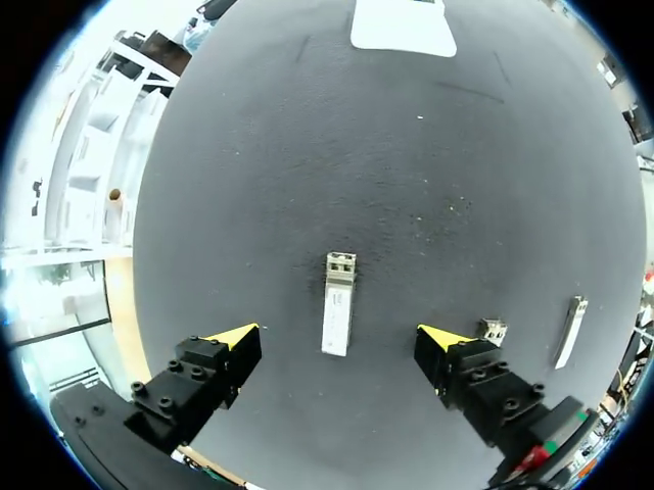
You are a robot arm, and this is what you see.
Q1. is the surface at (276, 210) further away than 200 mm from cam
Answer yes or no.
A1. no

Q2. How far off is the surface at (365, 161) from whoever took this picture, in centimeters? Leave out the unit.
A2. 11.1

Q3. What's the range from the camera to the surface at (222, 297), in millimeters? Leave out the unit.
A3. 133

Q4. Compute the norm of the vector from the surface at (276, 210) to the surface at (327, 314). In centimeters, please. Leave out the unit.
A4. 6.6

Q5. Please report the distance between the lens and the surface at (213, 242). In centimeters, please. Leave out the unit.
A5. 13.4

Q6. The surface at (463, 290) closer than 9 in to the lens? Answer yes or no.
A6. yes

